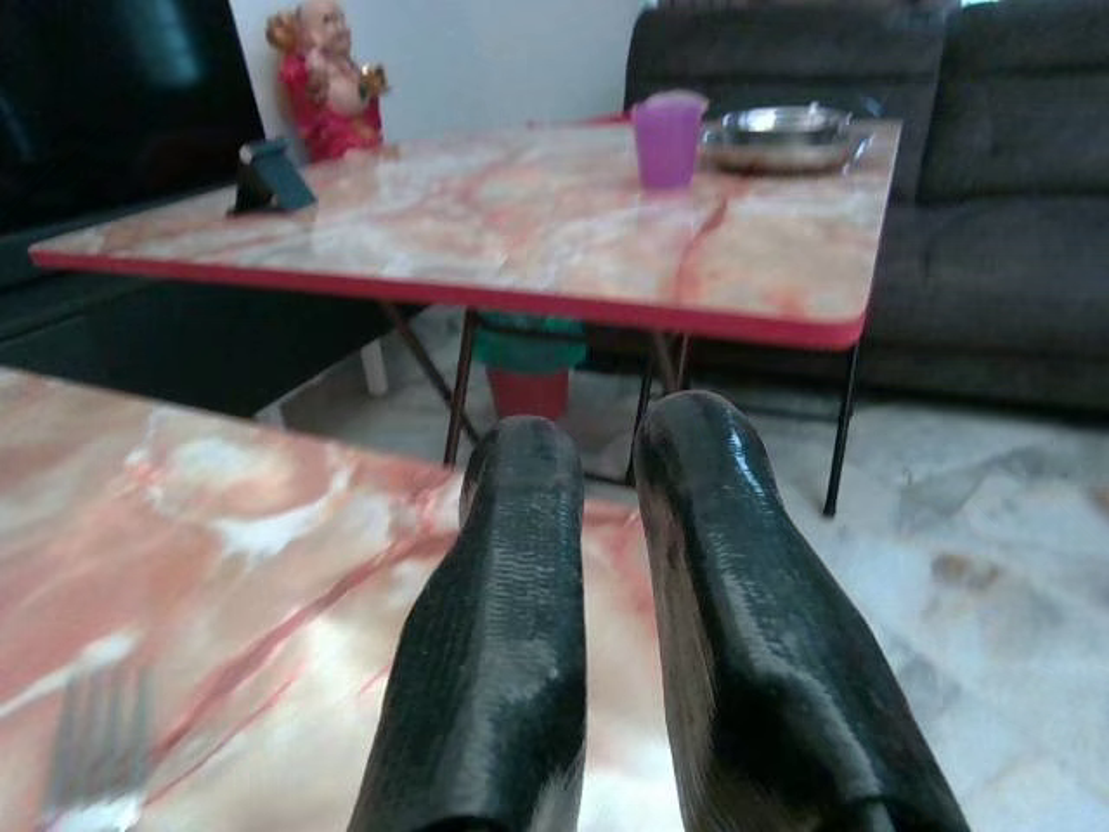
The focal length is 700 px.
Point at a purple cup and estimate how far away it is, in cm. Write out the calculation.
Position in the image: (667, 120)
Opposite edges: (636, 139), (699, 139)
Apparent span = 699 - 636 = 63 px
Real span: about 6.8 cm
Distance = focal length * real span / apparent span = 700 * 6.8 / 63 = 75.6 cm
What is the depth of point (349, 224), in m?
0.748
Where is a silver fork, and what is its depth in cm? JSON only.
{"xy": [101, 746], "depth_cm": 20.5}
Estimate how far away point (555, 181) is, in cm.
86.1
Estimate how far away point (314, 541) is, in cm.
28.3
